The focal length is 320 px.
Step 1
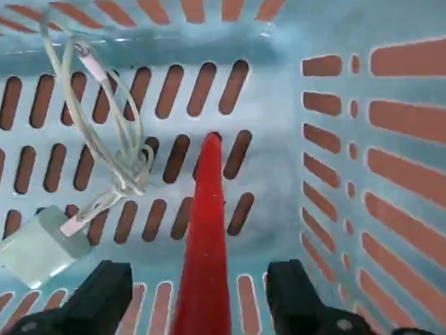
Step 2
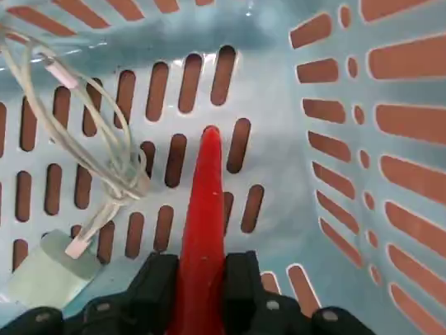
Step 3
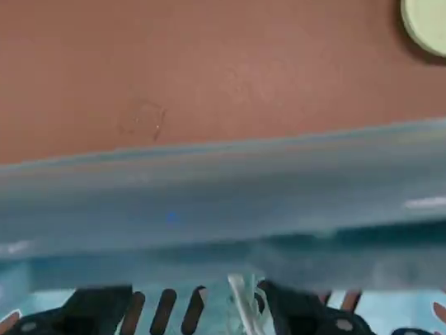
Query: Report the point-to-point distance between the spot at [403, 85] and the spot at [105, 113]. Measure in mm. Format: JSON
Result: {"answer_mm": 194}
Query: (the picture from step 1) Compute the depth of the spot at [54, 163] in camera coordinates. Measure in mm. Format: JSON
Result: {"answer_mm": 228}
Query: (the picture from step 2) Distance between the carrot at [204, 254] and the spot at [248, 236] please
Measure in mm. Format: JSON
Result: {"answer_mm": 106}
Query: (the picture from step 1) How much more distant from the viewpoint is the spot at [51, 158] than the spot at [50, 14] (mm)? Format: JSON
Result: {"answer_mm": 63}
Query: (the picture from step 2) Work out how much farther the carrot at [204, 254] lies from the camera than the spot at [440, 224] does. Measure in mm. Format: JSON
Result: {"answer_mm": 32}
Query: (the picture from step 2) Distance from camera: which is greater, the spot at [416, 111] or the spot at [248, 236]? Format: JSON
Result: {"answer": "spot at [248, 236]"}
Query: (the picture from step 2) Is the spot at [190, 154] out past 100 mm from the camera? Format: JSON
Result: {"answer": true}
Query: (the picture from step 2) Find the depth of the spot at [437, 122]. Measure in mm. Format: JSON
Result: {"answer_mm": 92}
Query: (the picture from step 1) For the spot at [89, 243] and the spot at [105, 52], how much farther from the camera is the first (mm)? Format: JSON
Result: {"answer_mm": 36}
